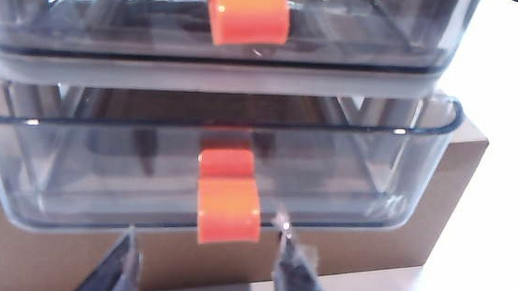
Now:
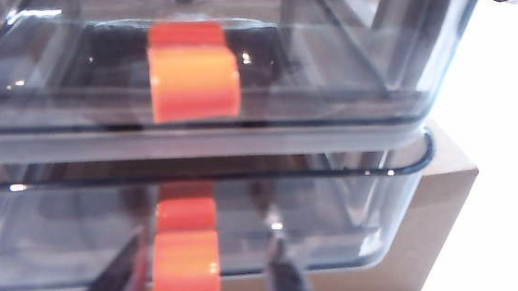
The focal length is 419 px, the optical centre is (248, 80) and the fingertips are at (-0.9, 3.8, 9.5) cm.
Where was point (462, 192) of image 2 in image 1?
[472, 162]
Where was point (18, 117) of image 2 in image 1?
[80, 43]
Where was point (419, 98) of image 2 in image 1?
[440, 54]
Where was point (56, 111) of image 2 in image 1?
[117, 39]
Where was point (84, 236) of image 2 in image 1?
[130, 176]
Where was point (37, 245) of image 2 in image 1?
[85, 180]
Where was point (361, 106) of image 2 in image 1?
[388, 56]
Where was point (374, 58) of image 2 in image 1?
[399, 21]
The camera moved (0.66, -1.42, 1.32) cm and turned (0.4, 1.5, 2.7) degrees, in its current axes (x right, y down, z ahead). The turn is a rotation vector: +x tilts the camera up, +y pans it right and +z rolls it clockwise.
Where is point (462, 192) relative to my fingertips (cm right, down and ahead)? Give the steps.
Same point in image 1: (472, 162)
Lens distortion: small
Without the rotation = (472, 162) rotated by (-0.4, -1.5, -2.7) degrees = (462, 154)
Shift in y = 154 − 192 = -38 px
Pixels from centre = 154 − 80 = 74 px
Depth = (focal length × move down − pixels from centre × move ahead) / shift = (419 × (-1.42) − 74 × 1.32) / (-38) = (-594.98 − 97.68) / (-38) = -692.66 / (-38) = 18.2 cm
Right of the camera = (x − centre x) × depth / focal length = (462 − 248) × 18.2 / 419 = 9.3 cm
Down from the camera = (y − centre y) × depth / focal length = (192 − 80) × 18.2 / 419 = 4.9 cm
Offset = (right, down, depth) − fingertips = (9.3, 4.9, 18.2) − (-0.9, 3.8, 9.5) = (10.2, 1.1, 8.7) cm
If I closed now, would that point be between the fingertips? no
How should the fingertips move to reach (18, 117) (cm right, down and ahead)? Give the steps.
Same point in image 1: (80, 43)
Lens distortion: small
Without the rotation = (80, 43) rotated by (-0.4, -1.5, -2.7) degrees = (66, 54)
Shift in y = 54 − 117 = -63 px
Pixels from centre = 54 − 80 = -26 px
Depth = (focal length × move down − pixels from centre × move ahead) / shift = (419 × (-1.42) − (-26) × 1.32) / (-63) = (-594.98 − (-34.32)) / (-63) = -560.66 / (-63) = 8.9 cm
Right of the camera = (x − centre x) × depth / focal length = (18 − 248) × 8.9 / 419 = -4.9 cm
Down from the camera = (y − centre y) × depth / focal length = (117 − 80) × 8.9 / 419 = 0.8 cm
Offset = (right, down, depth) − fingertips = (-4.9, 0.8, 8.9) − (-0.9, 3.8, 9.5) = (-4.0, -3.0, -0.6) cm
If I closed now, would that point be between the fingertips? no
